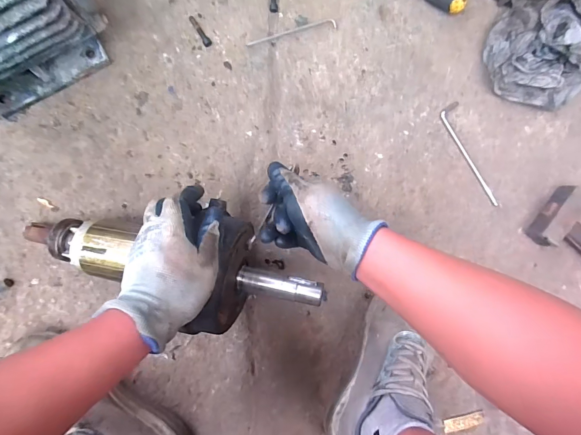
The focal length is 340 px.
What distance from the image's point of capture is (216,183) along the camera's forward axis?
20.68 inches

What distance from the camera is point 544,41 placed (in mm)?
540

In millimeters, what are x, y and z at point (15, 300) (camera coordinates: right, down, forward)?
(-422, 127, 523)

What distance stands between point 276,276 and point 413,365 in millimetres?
245

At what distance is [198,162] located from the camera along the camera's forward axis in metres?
0.525

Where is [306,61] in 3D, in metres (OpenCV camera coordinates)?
(0.025, -0.242, 0.529)

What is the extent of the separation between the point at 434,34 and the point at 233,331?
58.6cm

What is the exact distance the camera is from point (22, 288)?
0.525 metres

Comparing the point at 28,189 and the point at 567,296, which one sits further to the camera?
the point at 567,296

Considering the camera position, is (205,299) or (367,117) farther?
(367,117)

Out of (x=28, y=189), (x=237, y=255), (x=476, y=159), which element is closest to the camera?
(x=237, y=255)

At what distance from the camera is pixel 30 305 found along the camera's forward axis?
0.524 m

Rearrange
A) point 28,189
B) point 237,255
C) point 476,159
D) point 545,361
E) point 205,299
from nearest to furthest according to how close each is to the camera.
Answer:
point 545,361
point 205,299
point 237,255
point 28,189
point 476,159

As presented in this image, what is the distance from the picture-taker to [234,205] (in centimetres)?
53.1

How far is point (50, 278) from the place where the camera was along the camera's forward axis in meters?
0.527

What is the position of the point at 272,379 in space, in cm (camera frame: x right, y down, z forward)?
(-3.0, 26.9, 56.5)

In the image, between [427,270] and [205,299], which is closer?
[427,270]

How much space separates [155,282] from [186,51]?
0.368 meters

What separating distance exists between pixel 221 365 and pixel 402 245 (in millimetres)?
388

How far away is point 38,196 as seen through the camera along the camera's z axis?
51.2cm

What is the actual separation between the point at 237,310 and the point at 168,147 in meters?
0.268

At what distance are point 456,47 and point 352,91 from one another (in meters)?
0.194

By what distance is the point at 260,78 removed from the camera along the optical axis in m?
0.526
